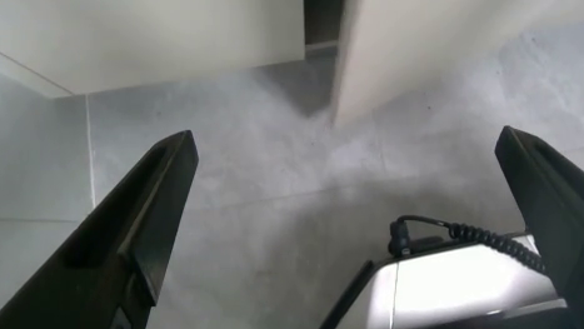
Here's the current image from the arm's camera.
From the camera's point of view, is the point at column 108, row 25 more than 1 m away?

no

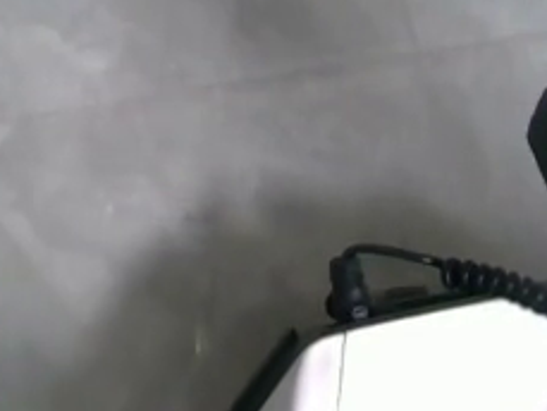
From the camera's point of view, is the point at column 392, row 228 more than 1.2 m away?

no

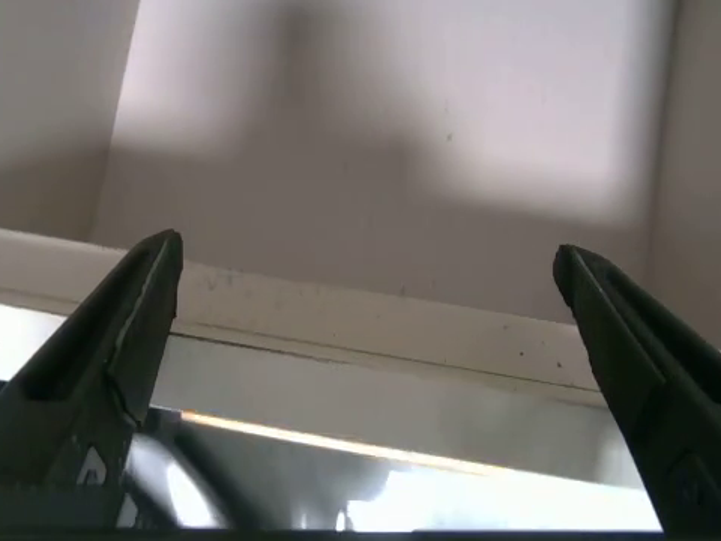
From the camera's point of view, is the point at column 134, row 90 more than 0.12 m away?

yes

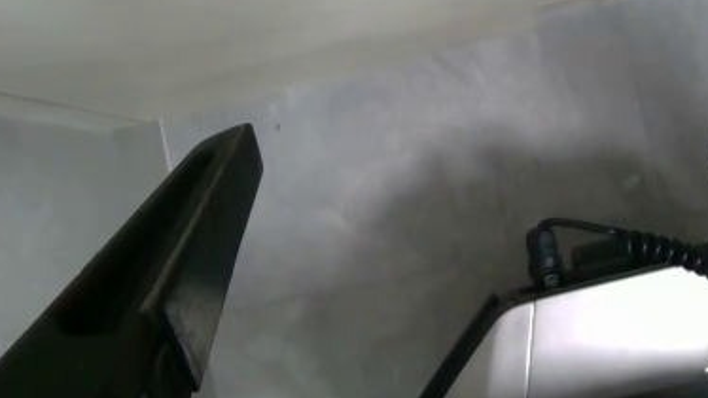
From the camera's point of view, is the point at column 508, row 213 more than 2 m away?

no

